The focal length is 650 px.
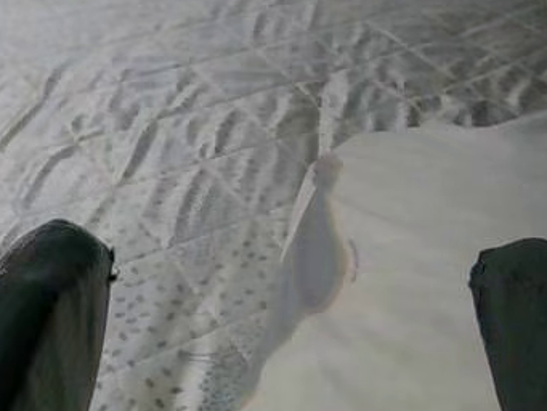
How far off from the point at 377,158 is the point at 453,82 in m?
0.385

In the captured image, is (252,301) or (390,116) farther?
(390,116)

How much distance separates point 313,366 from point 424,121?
498mm

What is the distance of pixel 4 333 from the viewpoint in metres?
0.066

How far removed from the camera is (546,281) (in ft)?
0.284

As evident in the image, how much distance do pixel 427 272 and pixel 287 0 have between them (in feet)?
2.358

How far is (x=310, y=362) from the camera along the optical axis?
33.9 centimetres

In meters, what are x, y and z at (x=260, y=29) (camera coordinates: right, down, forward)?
(-0.019, -0.241, 0.916)

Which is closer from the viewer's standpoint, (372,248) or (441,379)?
(441,379)

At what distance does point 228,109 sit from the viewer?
0.767 metres

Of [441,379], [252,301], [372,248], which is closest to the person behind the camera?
[441,379]

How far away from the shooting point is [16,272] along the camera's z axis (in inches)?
2.99

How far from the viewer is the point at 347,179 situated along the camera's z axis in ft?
1.582

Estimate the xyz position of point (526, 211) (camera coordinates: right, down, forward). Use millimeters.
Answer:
(154, 4, 408)

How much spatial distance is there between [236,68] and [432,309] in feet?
1.856

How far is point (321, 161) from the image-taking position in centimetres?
54.4

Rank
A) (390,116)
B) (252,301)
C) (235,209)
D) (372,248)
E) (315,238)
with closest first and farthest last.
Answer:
(372,248), (315,238), (252,301), (235,209), (390,116)

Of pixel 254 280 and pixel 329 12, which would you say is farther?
pixel 329 12

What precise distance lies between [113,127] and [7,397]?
27.16 inches

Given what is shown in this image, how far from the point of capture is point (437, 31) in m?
0.934

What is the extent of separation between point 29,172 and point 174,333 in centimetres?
25.6

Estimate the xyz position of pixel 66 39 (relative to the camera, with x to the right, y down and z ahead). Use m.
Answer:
(-0.276, -0.220, 0.869)

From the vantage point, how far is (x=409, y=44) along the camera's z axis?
0.904 meters
